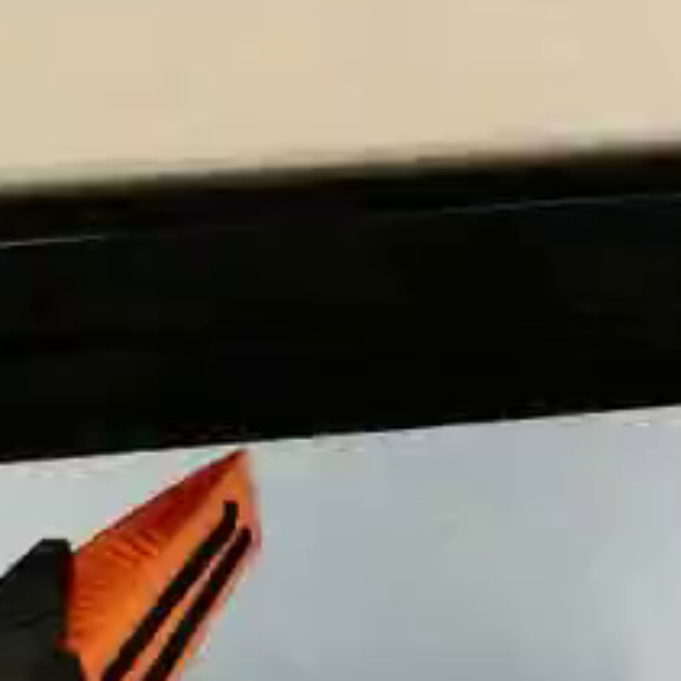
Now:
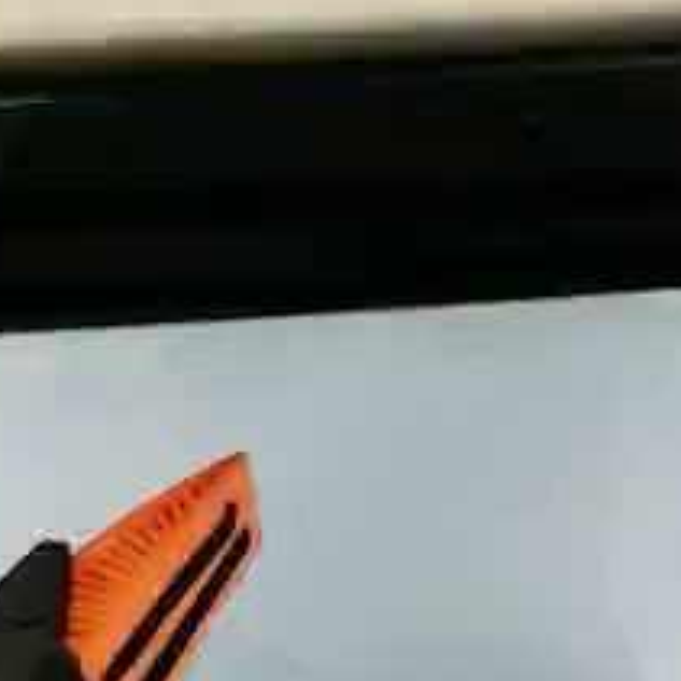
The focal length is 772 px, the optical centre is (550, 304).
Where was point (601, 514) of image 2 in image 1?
[597, 520]
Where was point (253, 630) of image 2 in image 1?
[249, 635]
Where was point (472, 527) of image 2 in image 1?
[468, 533]
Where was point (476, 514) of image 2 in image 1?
[471, 520]
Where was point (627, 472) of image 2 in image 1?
[623, 478]
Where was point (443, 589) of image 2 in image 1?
[439, 594]
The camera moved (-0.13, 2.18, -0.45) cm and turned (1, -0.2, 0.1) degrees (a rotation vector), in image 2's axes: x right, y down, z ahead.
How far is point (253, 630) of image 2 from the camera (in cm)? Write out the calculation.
In image 1: (249, 635)
Lens distortion: small
Corrected for the turn = (249, 635) rotated by (-1, 0.2, -0.1) degrees = (250, 651)
Disparity in y = 651 − 630 = 21 px
Pixels from centre = 651 − 304 = 347 px
Depth = (focal length × move down − pixels from centre × move ahead) ÷ disparity = (772 × 2.18 − 347 × (-0.45)) ÷ 21 = (1682.96 − (-156.15)) ÷ 21 = 1839.11 ÷ 21 = 87.6 cm
